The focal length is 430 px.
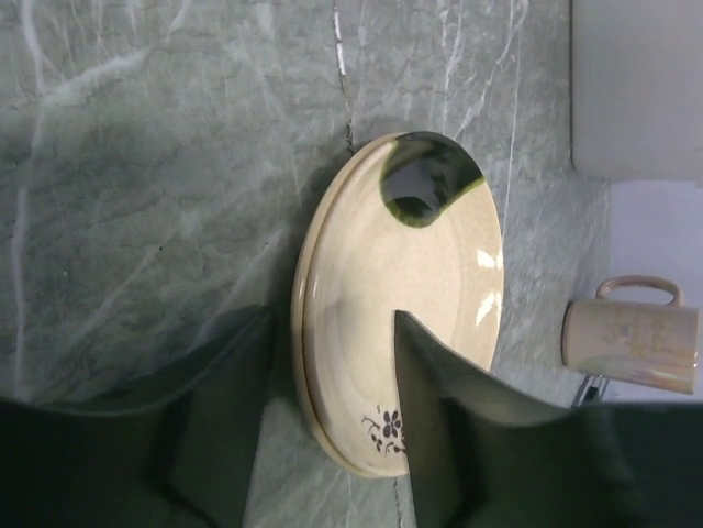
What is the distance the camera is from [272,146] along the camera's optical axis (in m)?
0.151

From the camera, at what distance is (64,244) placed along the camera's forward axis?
0.104 metres

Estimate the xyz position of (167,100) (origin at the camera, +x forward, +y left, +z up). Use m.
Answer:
(0.121, 0.052, 0.047)

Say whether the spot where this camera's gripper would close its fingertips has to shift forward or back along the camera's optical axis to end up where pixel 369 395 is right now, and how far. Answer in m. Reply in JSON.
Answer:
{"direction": "forward", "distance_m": 0.042}

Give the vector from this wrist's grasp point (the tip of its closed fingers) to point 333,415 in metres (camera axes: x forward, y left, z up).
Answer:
(0.013, 0.000, -0.038)

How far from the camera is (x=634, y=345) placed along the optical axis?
0.422 meters

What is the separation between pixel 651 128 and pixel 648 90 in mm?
34

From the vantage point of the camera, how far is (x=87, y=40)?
10.5cm

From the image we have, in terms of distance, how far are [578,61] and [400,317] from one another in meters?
0.424

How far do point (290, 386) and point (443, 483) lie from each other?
10.2 cm

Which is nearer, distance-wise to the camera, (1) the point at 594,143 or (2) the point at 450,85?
(2) the point at 450,85

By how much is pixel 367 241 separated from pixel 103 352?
0.106 meters

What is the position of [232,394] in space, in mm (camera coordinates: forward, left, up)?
(98, 27, -29)

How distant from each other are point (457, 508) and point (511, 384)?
0.317 m

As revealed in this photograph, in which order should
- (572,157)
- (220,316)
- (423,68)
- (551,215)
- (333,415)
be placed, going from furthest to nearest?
(572,157) > (551,215) > (423,68) > (333,415) > (220,316)

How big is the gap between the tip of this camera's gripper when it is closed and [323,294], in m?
0.009

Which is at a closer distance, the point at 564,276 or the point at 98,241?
the point at 98,241

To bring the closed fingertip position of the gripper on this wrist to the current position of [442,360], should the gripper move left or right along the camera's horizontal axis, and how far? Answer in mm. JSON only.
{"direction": "right", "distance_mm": 27}

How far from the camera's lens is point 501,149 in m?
0.308

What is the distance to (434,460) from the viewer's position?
0.075 metres

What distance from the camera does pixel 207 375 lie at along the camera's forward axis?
0.283 feet

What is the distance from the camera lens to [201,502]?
0.261ft

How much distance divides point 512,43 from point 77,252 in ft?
1.052

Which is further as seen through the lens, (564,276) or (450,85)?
(564,276)

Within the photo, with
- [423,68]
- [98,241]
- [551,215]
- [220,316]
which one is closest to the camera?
[98,241]

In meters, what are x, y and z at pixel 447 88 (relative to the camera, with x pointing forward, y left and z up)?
(0.244, -0.056, 0.101)

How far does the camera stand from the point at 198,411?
7.7 centimetres
